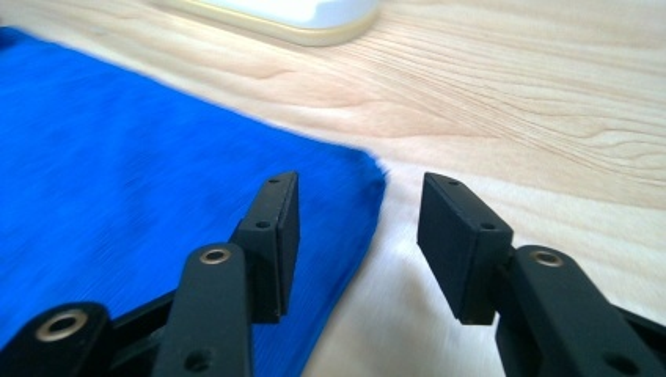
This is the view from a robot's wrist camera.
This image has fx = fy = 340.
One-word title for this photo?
Gripping

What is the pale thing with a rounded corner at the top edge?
It is a white object with a cream-coloured rim, only partly in view.

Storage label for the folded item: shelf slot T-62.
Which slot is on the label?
Slot T-62.

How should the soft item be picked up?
Pinch it gently near its corner and lift slowly so it doesn't drag.

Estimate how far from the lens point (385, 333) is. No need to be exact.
approximately 4 in

